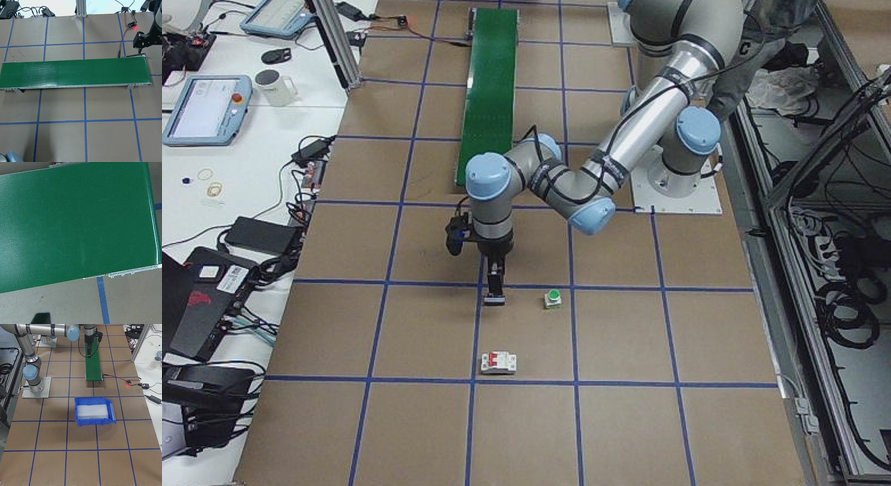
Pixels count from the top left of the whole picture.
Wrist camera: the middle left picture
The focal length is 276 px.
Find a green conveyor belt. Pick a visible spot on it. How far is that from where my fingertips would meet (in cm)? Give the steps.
Where the fingertips would meet: at (133, 316), depth ≈ 16.0 cm
Green conveyor belt: at (34, 233), depth ≈ 36.1 cm
Forward = object depth - fingertip depth = 36.1 - 16.0 = 20.1 cm
Right of the fingertips ≈ -11.6 cm
Down from the fingertips ≈ -3.3 cm
Total distance = √(forward² + right² + down²) = √(20.1² + (-11.6)² + (-3.3)²) = 23.4 cm
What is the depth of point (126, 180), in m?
0.37
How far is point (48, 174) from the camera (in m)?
0.36
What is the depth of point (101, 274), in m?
0.37
